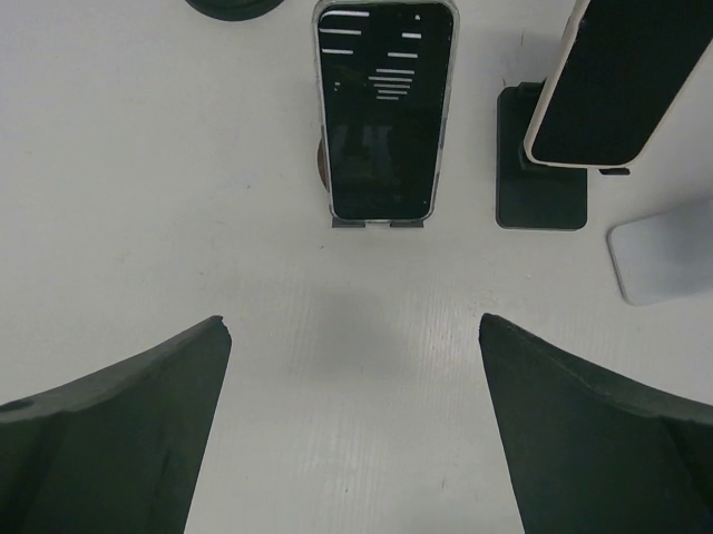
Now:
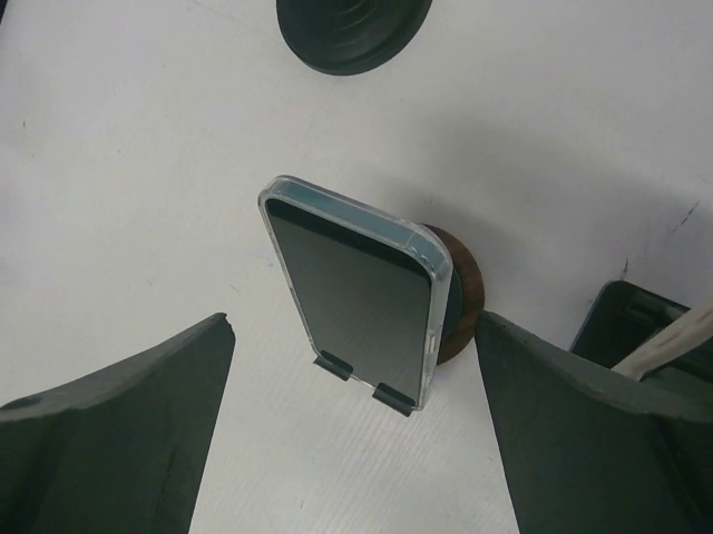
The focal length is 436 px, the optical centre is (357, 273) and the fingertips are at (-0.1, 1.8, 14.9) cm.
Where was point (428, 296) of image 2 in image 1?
[449, 47]
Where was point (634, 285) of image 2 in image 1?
[515, 85]
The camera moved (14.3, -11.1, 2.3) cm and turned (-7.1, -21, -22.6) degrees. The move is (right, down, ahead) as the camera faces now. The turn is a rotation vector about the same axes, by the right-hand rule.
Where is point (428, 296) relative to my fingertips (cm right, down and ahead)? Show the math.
Match in image 1: (449, 47)
Lens distortion: small
Corrected for the turn = (449, 47) rotated by (7.1, 21, 22.6) degrees = (779, 22)
Parallax in x = 779 − 428 = 351 px
Pixels from centre = 779 − 357 = 422 px
Depth = (focal length × move right − pixels from centre × move ahead) ÷ parallax = (436 × 14.3 − 422 × 2.3) ÷ 351 = (6234.8 − 970.6) ÷ 351 = 5264.2 ÷ 351 = 15.0 cm
Right of the camera = (x − centre x) × depth ÷ focal length = (428 − 357) × 15.0 ÷ 436 = 2.4 cm
Down from the camera = (y − centre y) × depth ÷ focal length = (296 − 273) × 15.0 ÷ 436 = 0.8 cm
From the fingertips = (right, down, depth) − fingertips = (2.4, 0.8, 15.0) − (-0.1, 1.8, 14.9) = (2.5, -1.0, 0.1) cm
Would the fingertips close on that exact spot? maybe
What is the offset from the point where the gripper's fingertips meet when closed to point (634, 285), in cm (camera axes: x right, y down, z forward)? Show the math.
Match in image 1: (515, 85)
Lens distortion: small
Corrected for the turn = (515, 85) rotated by (7.1, 21, 22.6) degrees = (857, 94)
Parallax in x = 857 − 634 = 223 px
Pixels from centre = 857 − 357 = 500 px
Depth = (focal length × move right − pixels from centre × move ahead) ÷ parallax = (436 × 14.3 − 500 × 2.3) ÷ 223 = (6234.8 − 1150) ÷ 223 = 5084.8 ÷ 223 = 22.8 cm
Right of the camera = (x − centre x) × depth ÷ focal length = (634 − 357) × 22.8 ÷ 436 = 14.5 cm
Down from the camera = (y − centre y) × depth ÷ focal length = (285 − 273) × 22.8 ÷ 436 = 0.6 cm
From the fingertips = (right, down, depth) − fingertips = (14.5, 0.6, 22.8) − (-0.1, 1.8, 14.9) = (14.6, -1.2, 7.9) cm
Would the fingertips close on that exact spot? no
